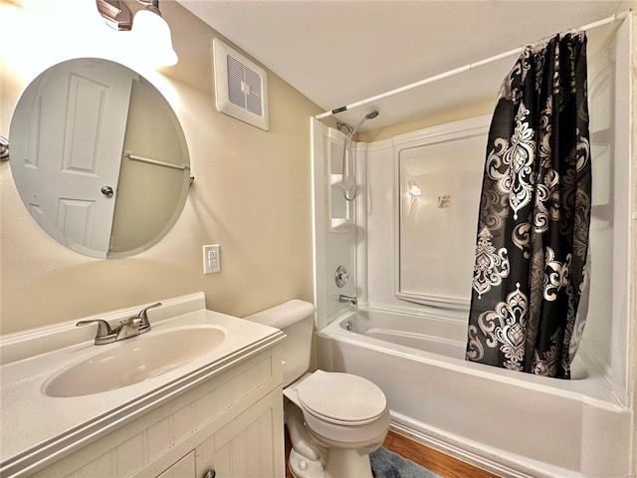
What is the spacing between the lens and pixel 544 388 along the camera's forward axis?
44.1 inches

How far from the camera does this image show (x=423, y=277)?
217cm

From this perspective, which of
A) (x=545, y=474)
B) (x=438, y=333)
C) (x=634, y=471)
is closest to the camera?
(x=634, y=471)

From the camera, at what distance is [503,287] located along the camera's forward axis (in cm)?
128

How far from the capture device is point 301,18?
114 centimetres

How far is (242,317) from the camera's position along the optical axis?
132 cm

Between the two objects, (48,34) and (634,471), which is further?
(634,471)

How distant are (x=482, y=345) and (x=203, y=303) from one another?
4.72ft

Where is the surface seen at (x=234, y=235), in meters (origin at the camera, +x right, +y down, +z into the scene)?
(-0.43, -0.02, 1.28)

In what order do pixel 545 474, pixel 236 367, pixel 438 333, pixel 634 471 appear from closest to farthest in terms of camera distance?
pixel 236 367
pixel 634 471
pixel 545 474
pixel 438 333

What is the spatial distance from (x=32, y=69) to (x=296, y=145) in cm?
118

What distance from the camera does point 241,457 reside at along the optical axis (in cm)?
76

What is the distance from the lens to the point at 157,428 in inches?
22.5

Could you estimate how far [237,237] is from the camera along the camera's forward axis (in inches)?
51.1

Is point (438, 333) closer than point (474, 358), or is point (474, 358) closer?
point (474, 358)

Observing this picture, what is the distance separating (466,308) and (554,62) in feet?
5.25

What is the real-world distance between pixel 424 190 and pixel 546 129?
0.97 metres

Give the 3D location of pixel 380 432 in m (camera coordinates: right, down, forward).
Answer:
(0.25, 0.79, 1.03)

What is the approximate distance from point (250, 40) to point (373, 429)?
6.16 ft

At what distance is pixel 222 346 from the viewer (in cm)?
76

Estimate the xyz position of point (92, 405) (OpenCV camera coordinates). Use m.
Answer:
(-0.46, 0.34, 0.51)

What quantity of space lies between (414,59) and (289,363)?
1.84 m
